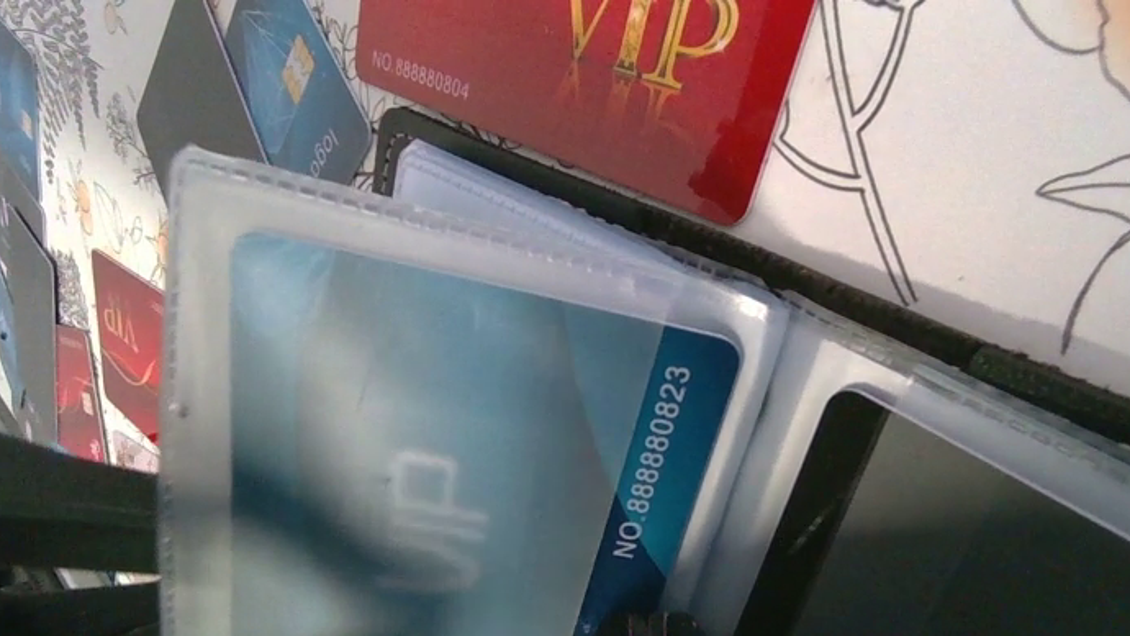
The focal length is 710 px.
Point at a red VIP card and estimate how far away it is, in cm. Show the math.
Location: (126, 295)
Endpoints: (126, 270), (141, 430)
Size in the image = √((141 - 126)² + (430 - 270)²) = 161 px
True size ≈ 5.3 cm
Depth = focal length · true size / size in the image = 710 · 5.3 / 161 = 23.4 cm
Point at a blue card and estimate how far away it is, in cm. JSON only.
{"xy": [305, 110], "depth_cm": 13.7}
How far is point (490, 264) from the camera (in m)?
0.073
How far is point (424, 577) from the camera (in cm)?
8.7
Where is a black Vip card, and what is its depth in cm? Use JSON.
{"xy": [194, 113], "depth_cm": 16.7}
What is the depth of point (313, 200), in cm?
6.9
